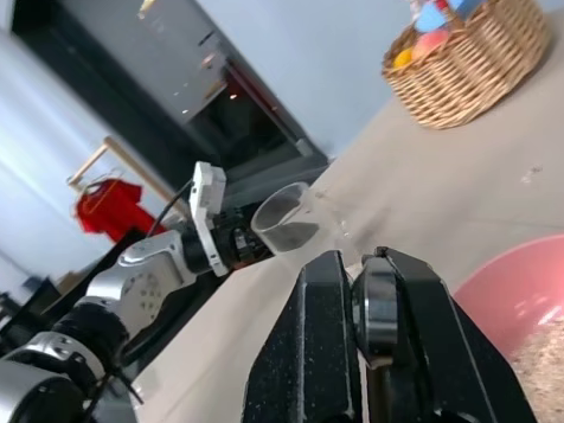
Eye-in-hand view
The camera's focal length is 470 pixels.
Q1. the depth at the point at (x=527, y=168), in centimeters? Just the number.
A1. 42.1

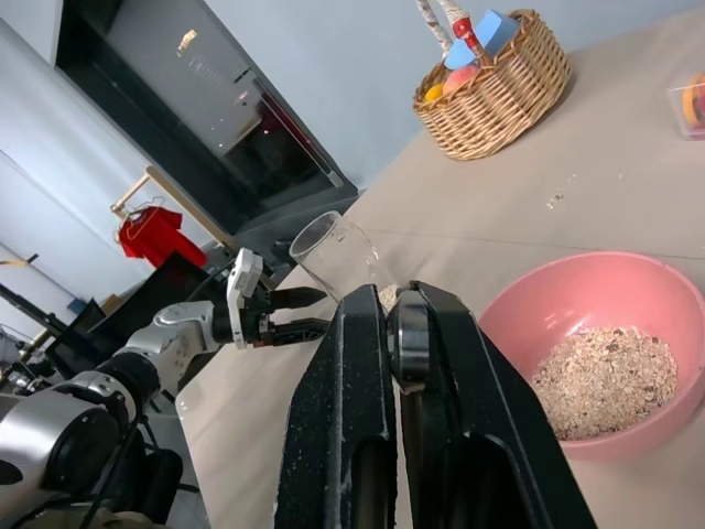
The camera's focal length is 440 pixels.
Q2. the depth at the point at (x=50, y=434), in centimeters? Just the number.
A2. 31.6

